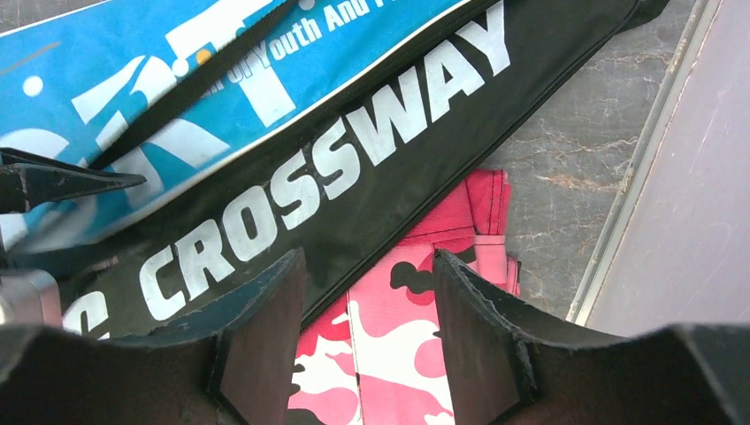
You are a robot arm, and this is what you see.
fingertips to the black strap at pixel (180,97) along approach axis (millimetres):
166
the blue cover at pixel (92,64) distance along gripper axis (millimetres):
195
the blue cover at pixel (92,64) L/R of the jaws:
left
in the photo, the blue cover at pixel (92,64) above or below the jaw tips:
above
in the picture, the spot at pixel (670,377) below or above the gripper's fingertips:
below
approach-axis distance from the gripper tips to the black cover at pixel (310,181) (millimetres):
133
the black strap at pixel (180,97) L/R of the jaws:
left
